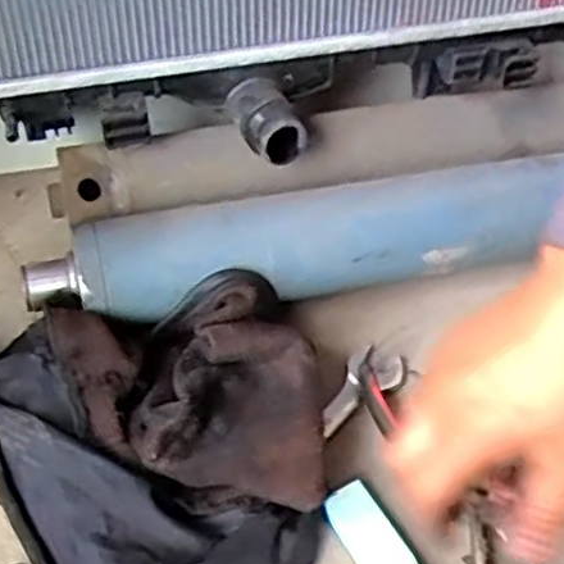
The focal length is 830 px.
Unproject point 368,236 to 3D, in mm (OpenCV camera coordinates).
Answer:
(55, -29, 538)

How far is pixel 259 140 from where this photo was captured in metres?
0.535

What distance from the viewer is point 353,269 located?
543 mm

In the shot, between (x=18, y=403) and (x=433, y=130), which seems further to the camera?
(x=433, y=130)

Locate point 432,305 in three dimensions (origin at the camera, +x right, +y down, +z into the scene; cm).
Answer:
(10.3, 1.6, 57.5)

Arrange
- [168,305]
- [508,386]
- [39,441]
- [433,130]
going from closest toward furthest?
[508,386], [39,441], [168,305], [433,130]

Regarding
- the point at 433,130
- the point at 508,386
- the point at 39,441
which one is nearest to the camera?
the point at 508,386

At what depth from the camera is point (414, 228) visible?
54.4 centimetres

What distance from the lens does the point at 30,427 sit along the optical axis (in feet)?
1.516

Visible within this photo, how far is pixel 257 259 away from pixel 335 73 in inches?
5.74

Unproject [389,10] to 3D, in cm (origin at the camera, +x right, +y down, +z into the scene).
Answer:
(7.0, -17.8, 55.3)

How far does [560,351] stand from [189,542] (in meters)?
0.215

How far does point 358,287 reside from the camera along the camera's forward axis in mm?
564

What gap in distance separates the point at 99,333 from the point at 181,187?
0.390 feet

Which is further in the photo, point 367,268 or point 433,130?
point 433,130

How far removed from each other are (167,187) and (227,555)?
0.245 m

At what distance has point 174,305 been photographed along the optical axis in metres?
0.509

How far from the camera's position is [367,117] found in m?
0.609

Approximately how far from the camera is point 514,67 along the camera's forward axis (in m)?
0.578

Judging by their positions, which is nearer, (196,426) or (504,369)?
(504,369)

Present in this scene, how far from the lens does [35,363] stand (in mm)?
488

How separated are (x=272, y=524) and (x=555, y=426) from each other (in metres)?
0.166

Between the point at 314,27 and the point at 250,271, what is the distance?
0.554 feet
